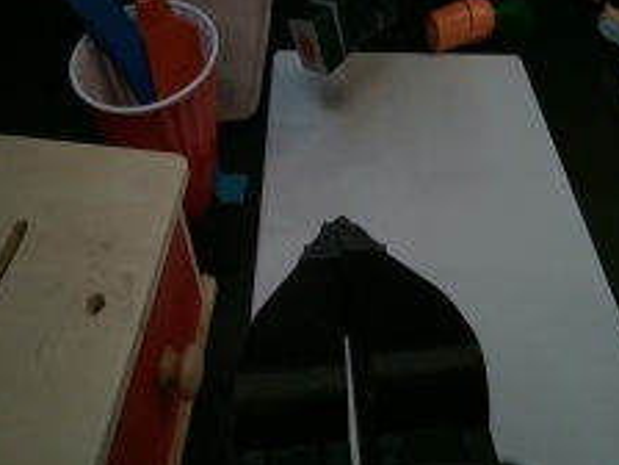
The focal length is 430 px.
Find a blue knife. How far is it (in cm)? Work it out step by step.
Location: (111, 29)
Opposite edges: (87, 23), (114, 1)
Span in pixels = sqrt((114 - 87)^2 + (23 - 1)^2) = 35 px
Physical span: about 2.2 cm
Distance from the camera = focal length * physical span / span in pixels = 430 * 2.2 / 35 = 27.0 cm
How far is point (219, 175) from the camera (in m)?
0.360
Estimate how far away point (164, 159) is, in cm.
23.0
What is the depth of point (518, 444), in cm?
25.6
